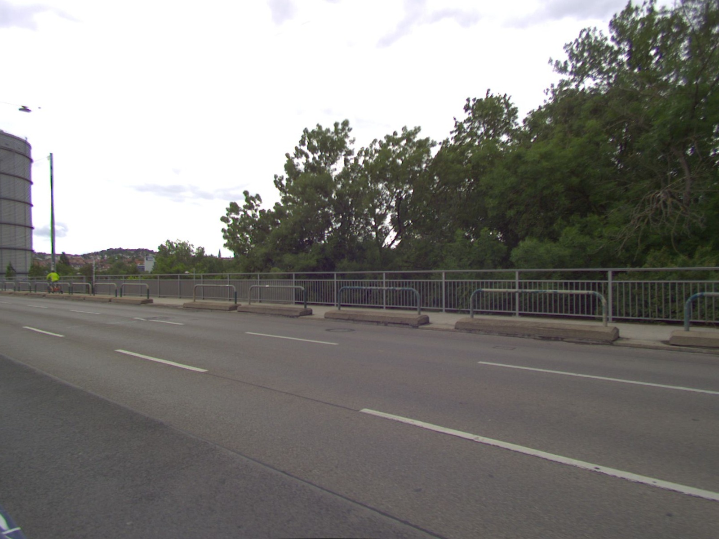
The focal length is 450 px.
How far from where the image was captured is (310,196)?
59.8 ft

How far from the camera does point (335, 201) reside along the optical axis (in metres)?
19.2

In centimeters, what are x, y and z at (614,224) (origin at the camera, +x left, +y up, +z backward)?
(-805, 139, -1478)

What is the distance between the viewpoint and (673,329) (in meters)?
10.3

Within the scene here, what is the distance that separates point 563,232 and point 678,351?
905 centimetres

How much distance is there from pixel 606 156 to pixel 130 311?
1934cm

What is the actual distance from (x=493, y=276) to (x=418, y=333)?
18.4ft

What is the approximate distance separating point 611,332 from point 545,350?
5.42 ft

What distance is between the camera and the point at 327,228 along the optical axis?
21.6 m

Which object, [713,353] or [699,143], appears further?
[699,143]

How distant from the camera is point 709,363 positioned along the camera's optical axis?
7.28 m

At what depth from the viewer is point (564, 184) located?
15006 millimetres

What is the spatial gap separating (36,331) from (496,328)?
1167 cm

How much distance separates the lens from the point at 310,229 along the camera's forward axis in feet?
62.9

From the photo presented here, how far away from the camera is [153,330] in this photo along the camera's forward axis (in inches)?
455

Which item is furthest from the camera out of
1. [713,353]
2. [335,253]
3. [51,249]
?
[51,249]

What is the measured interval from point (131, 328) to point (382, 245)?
1159cm

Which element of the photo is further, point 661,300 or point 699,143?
point 699,143

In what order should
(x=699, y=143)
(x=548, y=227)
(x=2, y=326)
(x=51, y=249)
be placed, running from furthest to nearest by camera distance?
1. (x=51, y=249)
2. (x=548, y=227)
3. (x=699, y=143)
4. (x=2, y=326)

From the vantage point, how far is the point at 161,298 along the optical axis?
992 inches

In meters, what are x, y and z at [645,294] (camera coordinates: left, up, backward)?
(-6.85, -0.60, -11.29)

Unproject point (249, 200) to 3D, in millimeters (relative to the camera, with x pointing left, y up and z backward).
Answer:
(5605, 3402, -22359)
